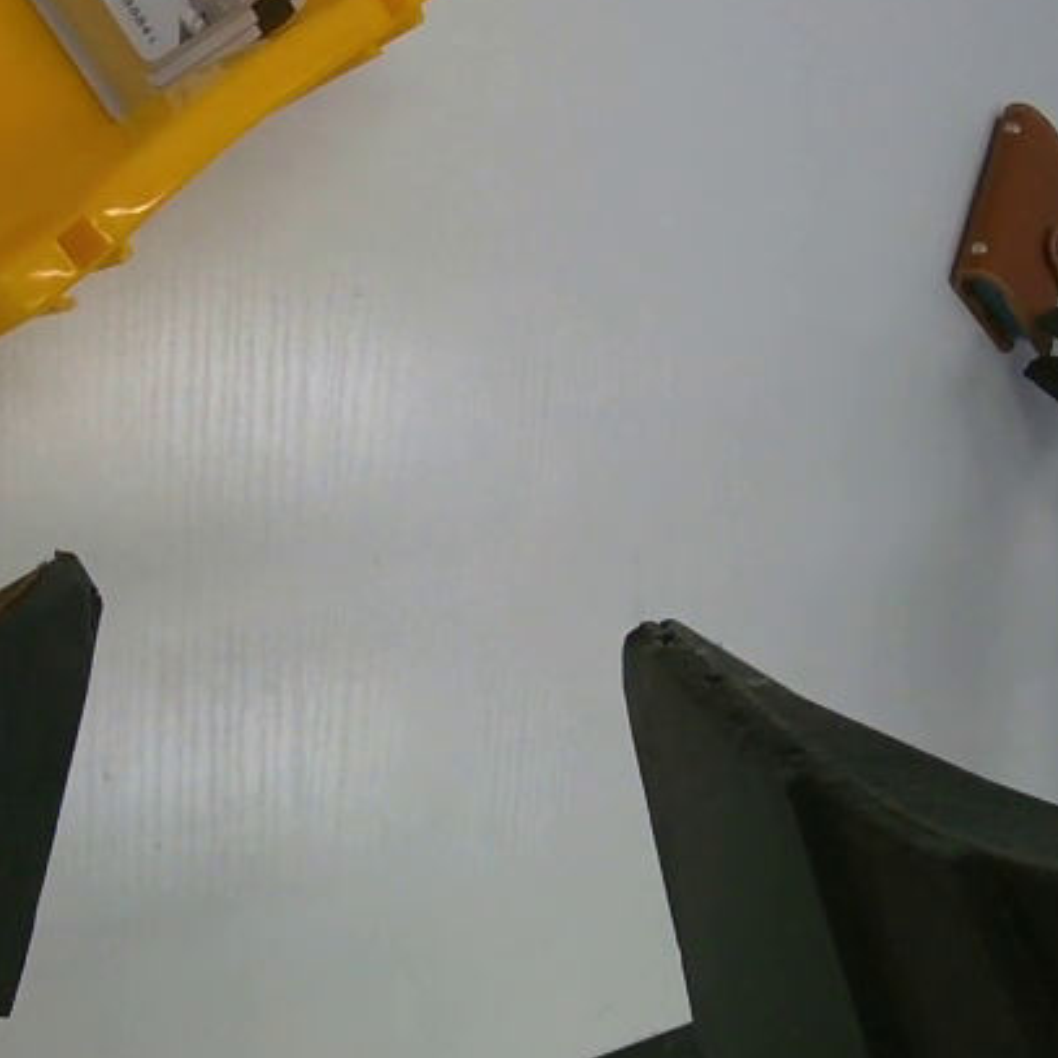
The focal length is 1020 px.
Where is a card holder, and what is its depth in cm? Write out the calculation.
Position in the image: (1009, 274)
Edges: (993, 341), (1049, 122)
Size in the image = sqrt((1049 - 993)**2 + (341 - 122)**2) = 226 px
True size ~ 11.7 cm
Depth = focal length * true size / size in the image = 1020 * 11.7 / 226 = 52.8 cm
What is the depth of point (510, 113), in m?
0.330
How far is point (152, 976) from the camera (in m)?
0.269
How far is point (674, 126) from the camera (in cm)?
37.6
